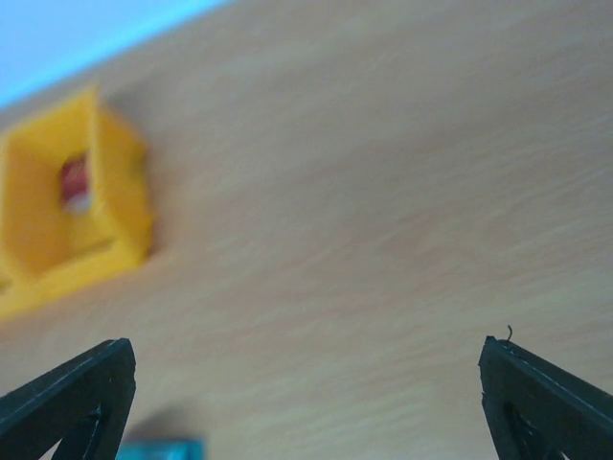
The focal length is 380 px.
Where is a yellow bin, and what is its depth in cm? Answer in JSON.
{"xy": [56, 251], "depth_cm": 38.9}
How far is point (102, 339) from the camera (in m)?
0.363
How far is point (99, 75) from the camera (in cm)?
50.0
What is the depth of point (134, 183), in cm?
38.5
